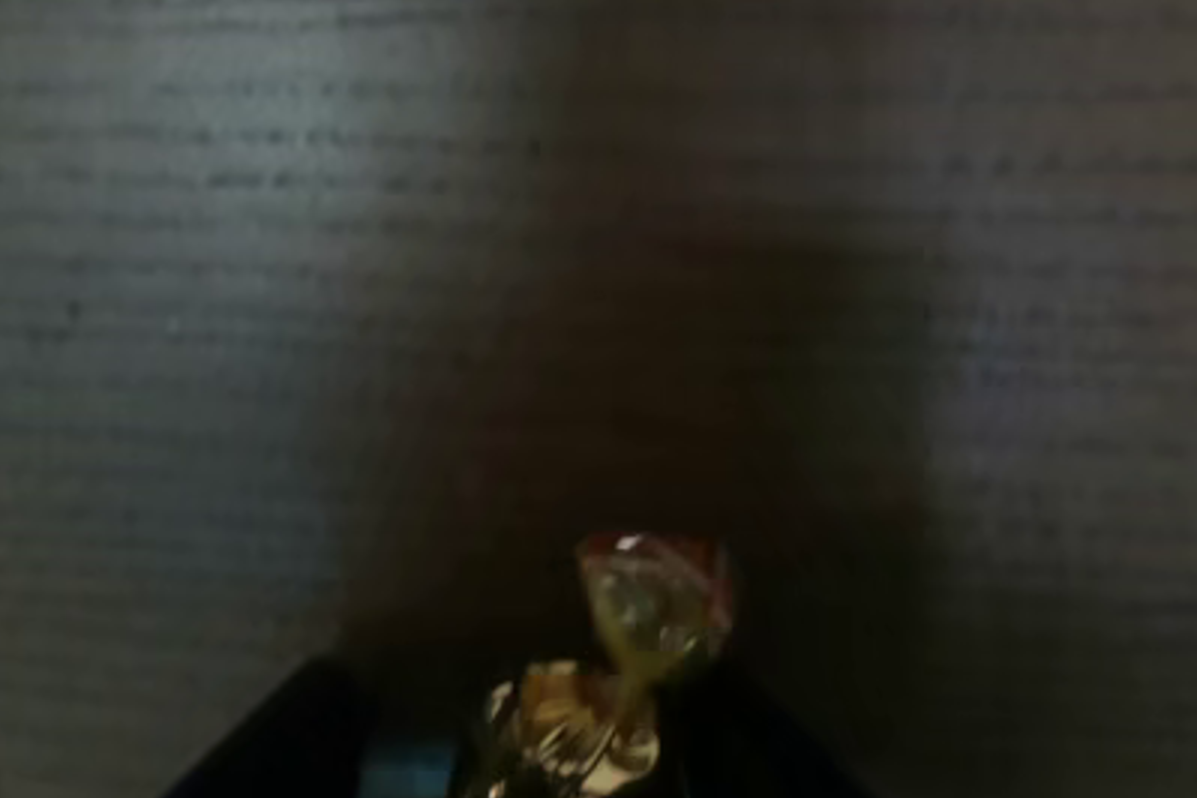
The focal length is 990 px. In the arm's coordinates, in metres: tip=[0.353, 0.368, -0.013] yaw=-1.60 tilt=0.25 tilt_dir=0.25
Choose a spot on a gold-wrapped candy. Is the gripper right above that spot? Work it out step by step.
Gold-wrapped candy: pixel (598, 694)
Spot straight below the gripper: (537, 662)
Gap right in the picture ≈ 0.006 m
Gap up in the picture ≈ 0.006 m (as if seen from straight overhead; perspective puts the point's pixel below the landing spot)
Picture right, in the arm's axes = (cos(yaw), sin(yaw)) = (cos(-1.60), sin(-1.60)) = (-0.029, -1.000)
Picture up, in the arm's axes = (-sin(yaw), cos(yaw)) = (1.000, -0.029)
Move = gap right × picture right + gap up × picture up = 0.006 × (-0.029, -1.000) + 0.006 × (1.000, -0.029) = (0.006, -0.006) m
New position = tip + move = (0.353, 0.368) + (0.006, -0.006) = (0.359, 0.362) m
Distance to move = √(0.006² + (-0.006)²) = 0.008 m
Lined up (within 0.02 m)? 0.008 < 0.02, so yes
